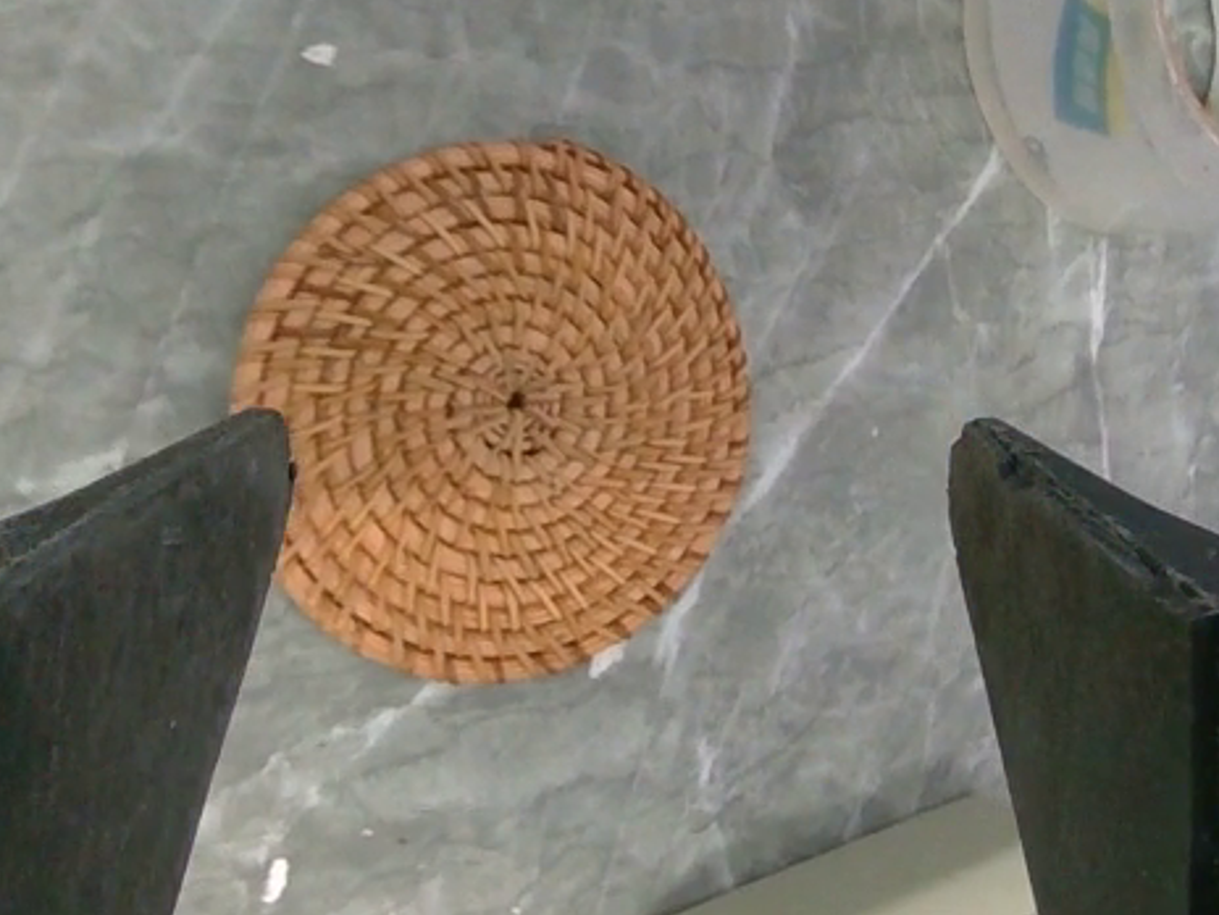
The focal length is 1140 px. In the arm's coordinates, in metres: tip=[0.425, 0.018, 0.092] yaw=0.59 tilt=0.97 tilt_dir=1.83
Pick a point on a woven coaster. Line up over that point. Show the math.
Woven coaster: pixel (489, 351)
Going straight down, the gripper lands at: (459, 398)
Offset right in the picture ≈ 0.007 m
Offset up in the picture ≈ 0.009 m
Picture right, in the arm's axes = (cos(yaw), sin(yaw)) = (cos(0.59), sin(0.59)) = (0.831, 0.556)
Picture up, in the arm's axes = (-sin(yaw), cos(yaw)) = (-0.556, 0.831)
Move = offset right × picture right + offset up × picture up = 0.007 × (0.831, 0.556) + 0.009 × (-0.556, 0.831) = (0.001, 0.011) m
Goal = tip + move = (0.425, 0.018) + (0.001, 0.011) = (0.426, 0.029) m
Distance to move = √(0.001² + 0.011²) = 0.011 m
Lined up to begin with (within 0.02 m)? 0.011 < 0.02, so yes
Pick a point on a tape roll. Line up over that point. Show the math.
Tape roll: pixel (1130, 24)
Going straight down, the gripper lands at: (459, 398)
Offset right in the picture ≈ 0.136 m
Offset up in the picture ≈ 0.079 m
Picture right, in the arm's axes = (cos(yaw), sin(yaw)) = (cos(0.59), sin(0.59)) = (0.831, 0.556)
Picture up, in the arm's axes = (-sin(yaw), cos(yaw)) = (-0.556, 0.831)
Move = offset right × picture right + offset up × picture up = 0.136 × (0.831, 0.556) + 0.079 × (-0.556, 0.831) = (0.069, 0.141) m
Goal = tip + move = (0.425, 0.018) + (0.069, 0.141) = (0.494, 0.159) m
Distance to move = √(0.069² + 0.141²) = 0.157 m
Lined up to begin with (within 0.02 m)? 0.157 ≥ 0.02, so no
